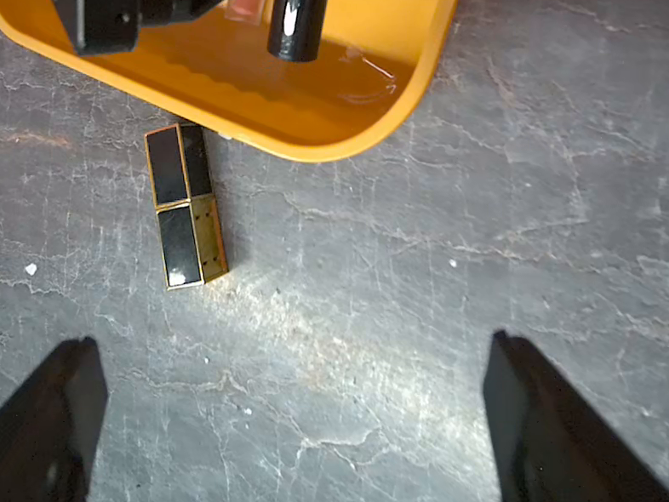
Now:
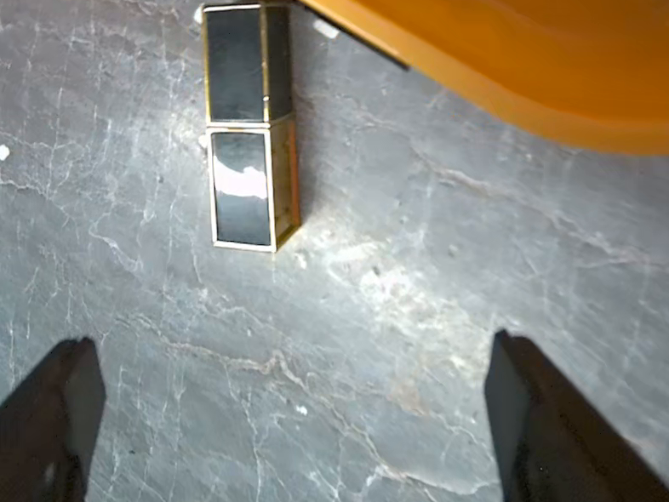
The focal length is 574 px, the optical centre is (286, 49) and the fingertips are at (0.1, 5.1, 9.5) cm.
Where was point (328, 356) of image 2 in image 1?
[259, 363]
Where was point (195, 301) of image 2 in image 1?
[169, 347]
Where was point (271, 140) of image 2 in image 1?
[194, 210]
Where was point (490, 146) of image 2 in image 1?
[329, 187]
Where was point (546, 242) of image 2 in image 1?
[372, 243]
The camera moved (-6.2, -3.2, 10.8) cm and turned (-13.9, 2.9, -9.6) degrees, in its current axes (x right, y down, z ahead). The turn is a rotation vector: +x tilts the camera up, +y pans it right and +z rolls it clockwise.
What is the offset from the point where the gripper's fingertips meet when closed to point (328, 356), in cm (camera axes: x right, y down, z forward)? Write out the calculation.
Match in image 1: (259, 363)
Lens distortion: small
Without the rotation = (259, 363) rotated by (13.9, -2.9, 9.6) degrees = (197, 192)
Parallax in y = 192 - 356 = -164 px
Pixels from centre = 192 - 49 = 143 px
Depth = (focal length * move down - pixels from centre * move ahead) / parallax = (574 * (-3.2) - 143 * 10.8) / (-164) = (-1836.8 - 1544.4) / (-164) = -3381.2 / (-164) = 20.6 cm
Right of the camera ~ 1.5 cm
Down from the camera ~ 10.3 cm
From the fingertips = (right, down, depth) - fingertips = (1.5, 10.3, 20.6) - (0.1, 5.1, 9.5) = (1.4, 5.2, 11.1) cm
Between the fingers? no
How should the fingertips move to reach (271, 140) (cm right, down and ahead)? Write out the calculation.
Match in image 1: (194, 210)
Lens distortion: small
Without the rotation = (194, 210) rotated by (13.9, -2.9, 9.6) degrees = (154, 49)
Parallax in x = 154 - 271 = -117 px
Pixels from centre = 154 - 286 = -132 px
Depth = (focal length * move right - pixels from centre * move ahead) / parallax = (574 * (-6.2) - (-132) * 10.8) / (-117) = (-3558.8 - (-1425.6)) / (-117) = -2133.2 / (-117) = 18.2 cm
Right of the camera ~ -0.5 cm
Down from the camera ~ 2.7 cm
From the fingertips = (right, down, depth) - fingertips = (-0.5, 2.7, 18.2) - (0.1, 5.1, 9.5) = (-0.6, -2.4, 8.7) cm
Between the fingers? no
